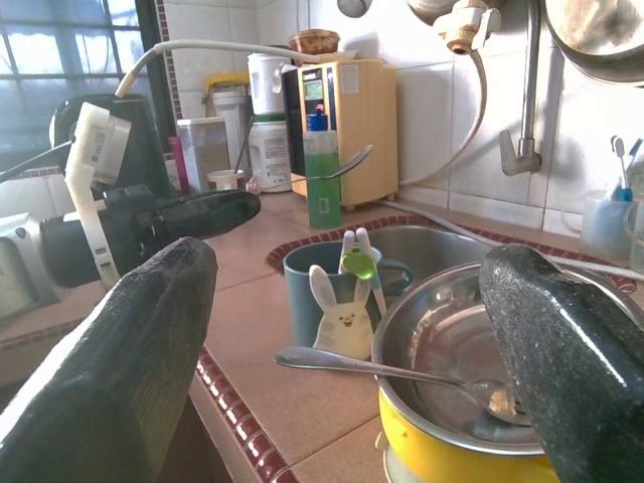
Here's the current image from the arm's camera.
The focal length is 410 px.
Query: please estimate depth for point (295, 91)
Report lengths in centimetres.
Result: 86.5 centimetres
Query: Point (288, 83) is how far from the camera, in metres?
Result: 0.882 metres
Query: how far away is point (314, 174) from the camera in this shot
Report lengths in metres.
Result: 0.718 metres
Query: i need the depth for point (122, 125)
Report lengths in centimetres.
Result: 24.5 centimetres
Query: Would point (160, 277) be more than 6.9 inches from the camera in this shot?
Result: no
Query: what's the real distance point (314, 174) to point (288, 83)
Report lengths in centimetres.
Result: 28.6 centimetres
